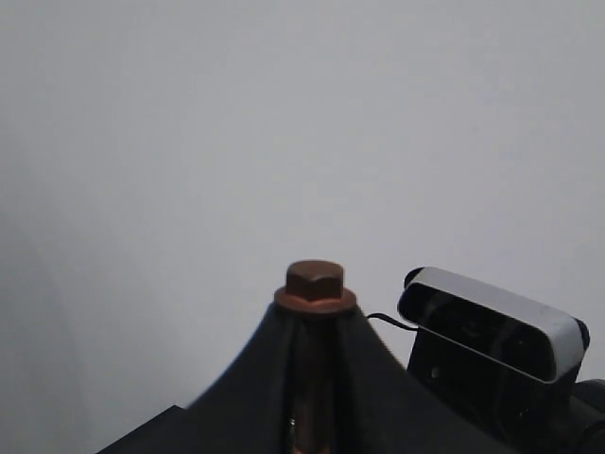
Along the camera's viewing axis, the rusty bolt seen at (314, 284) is 107 millimetres out.
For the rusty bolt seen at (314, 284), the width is 14 millimetres.
